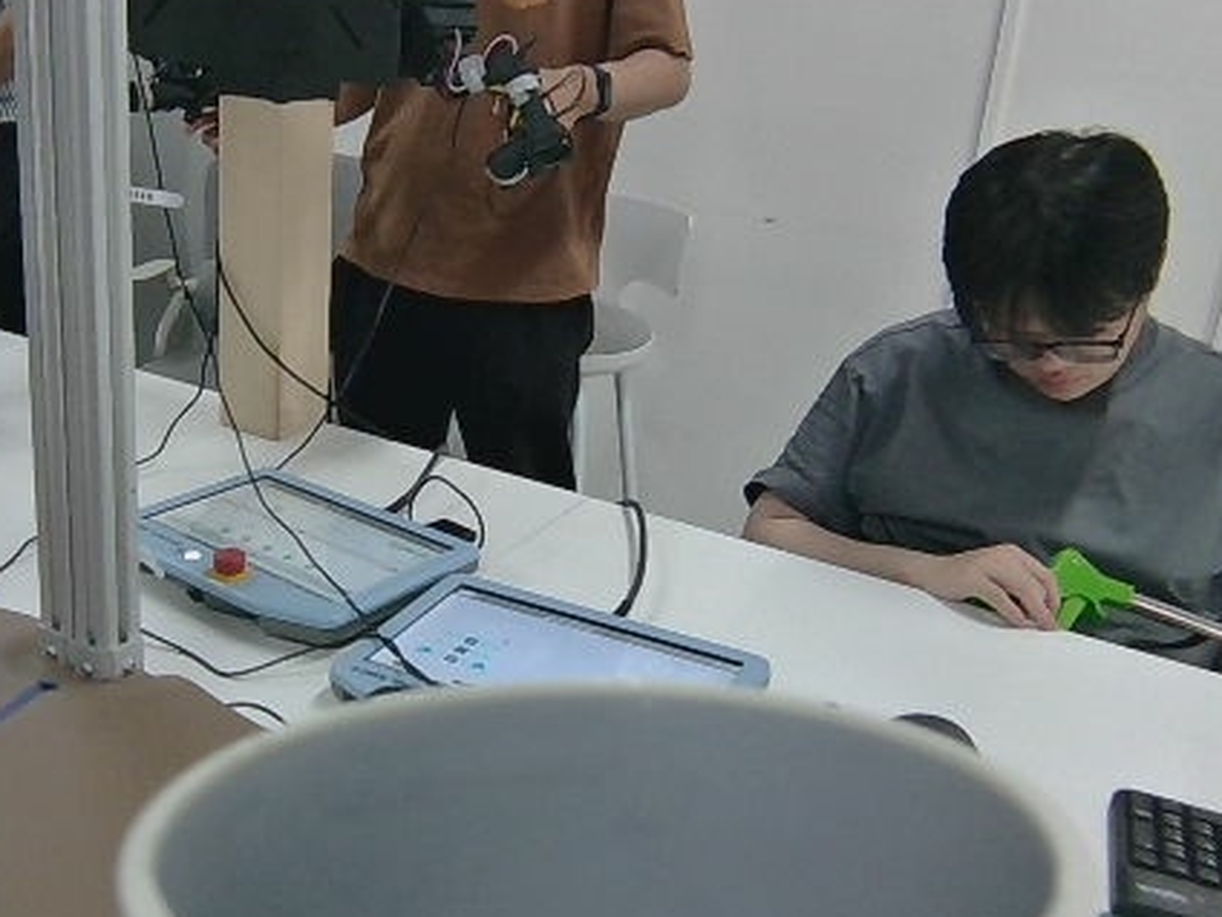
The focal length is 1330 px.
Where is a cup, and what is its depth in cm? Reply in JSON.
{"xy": [514, 901], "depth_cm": 15.9}
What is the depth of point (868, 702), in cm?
108.7
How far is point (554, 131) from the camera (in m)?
1.48
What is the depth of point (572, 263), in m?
1.86
